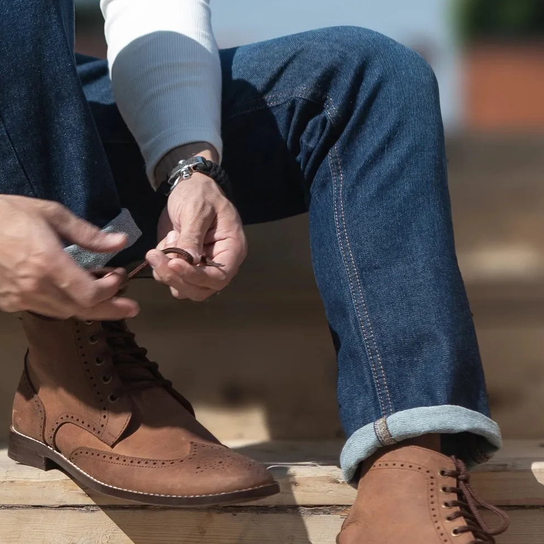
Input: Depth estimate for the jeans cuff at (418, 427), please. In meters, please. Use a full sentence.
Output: Measured from the camera, the jeans cuff at (418, 427) is 1.135 m away.
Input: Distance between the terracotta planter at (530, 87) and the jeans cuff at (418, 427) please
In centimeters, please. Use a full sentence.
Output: The distance of the terracotta planter at (530, 87) from the jeans cuff at (418, 427) is about 355.5 cm.
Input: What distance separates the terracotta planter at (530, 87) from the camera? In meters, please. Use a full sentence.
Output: The distance from the camera to the terracotta planter at (530, 87) is 4.471 m.
